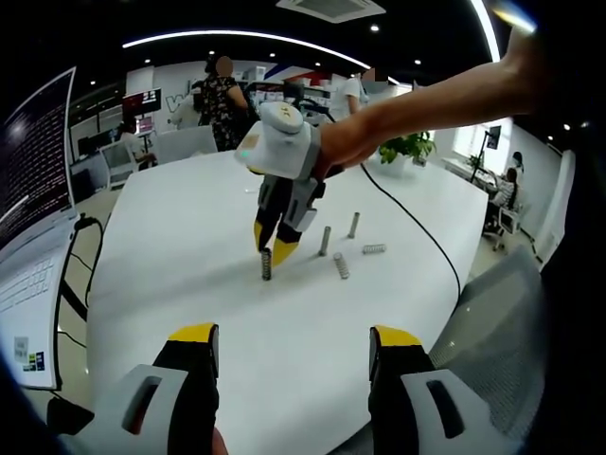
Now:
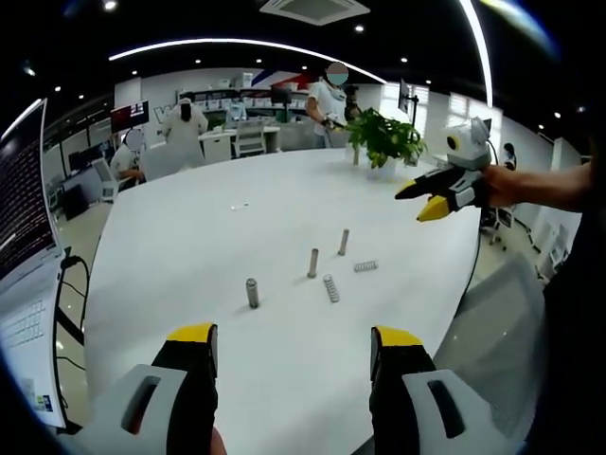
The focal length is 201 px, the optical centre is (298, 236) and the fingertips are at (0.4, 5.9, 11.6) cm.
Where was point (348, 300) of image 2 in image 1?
[356, 280]
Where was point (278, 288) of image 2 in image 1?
[291, 262]
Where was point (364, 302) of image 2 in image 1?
[371, 284]
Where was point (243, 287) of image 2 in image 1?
[257, 258]
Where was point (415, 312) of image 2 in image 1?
[419, 298]
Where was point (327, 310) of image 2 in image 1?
[336, 288]
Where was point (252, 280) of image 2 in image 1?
[267, 250]
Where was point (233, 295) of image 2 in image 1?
[244, 269]
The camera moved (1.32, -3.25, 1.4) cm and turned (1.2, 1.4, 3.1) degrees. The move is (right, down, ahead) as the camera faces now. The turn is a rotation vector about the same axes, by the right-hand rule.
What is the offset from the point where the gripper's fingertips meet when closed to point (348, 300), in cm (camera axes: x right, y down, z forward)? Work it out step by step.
Same point in image 1: (356, 280)
Lens distortion: too large to triangulate
Depth by eye ≈ 31.2 cm
Right of the camera ≈ 8.3 cm
Down from the camera ≈ 10.6 cm
Offset = (right, down, depth) - fingertips = (8.3, 10.6, 31.2) - (0.4, 5.9, 11.6) = (7.9, 4.7, 19.6) cm
Is that point where the fingertips would close? no
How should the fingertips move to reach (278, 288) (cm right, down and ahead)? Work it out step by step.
Same point in image 1: (291, 262)
Lens distortion: small
Without the rotation = (291, 262) rotated by (-1.2, -1.4, -3.1) degrees = (288, 267)
Parallax in y = 267 - 288 = -21 px
Pixels from centre = 267 - 236 = 31 px
Depth = (focal length * move down - pixels from centre * move ahead) / parallax = (201 * (-3.25) - 31 * 1.4) / (-21) = (-653.25 - 43.4) / (-21) = -696.65 / (-21) = 33.2 cm
Right of the camera ≈ -3.3 cm
Down from the camera ≈ 8.9 cm
Offset = (right, down, depth) - fingertips = (-3.3, 8.9, 33.2) - (0.4, 5.9, 11.6) = (-3.7, 3.0, 21.6) cm
Is that point where the fingertips would close? no
